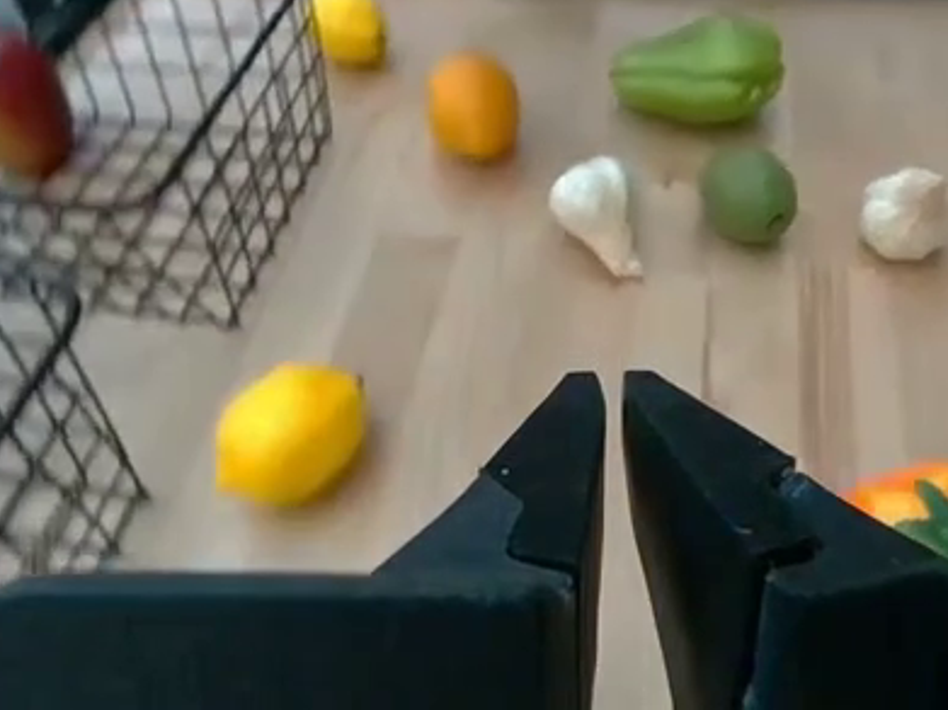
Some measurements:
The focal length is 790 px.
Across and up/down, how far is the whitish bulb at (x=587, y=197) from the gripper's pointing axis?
The sideways and vertical offset from the gripper's axis to the whitish bulb at (x=587, y=197) is 1.8 cm to the right and 4.6 cm down.

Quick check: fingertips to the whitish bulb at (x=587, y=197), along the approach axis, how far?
31.5 cm forward.

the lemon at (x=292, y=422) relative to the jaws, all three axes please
It needs 11.2 cm to the left, 11.3 cm down and 19.3 cm forward.

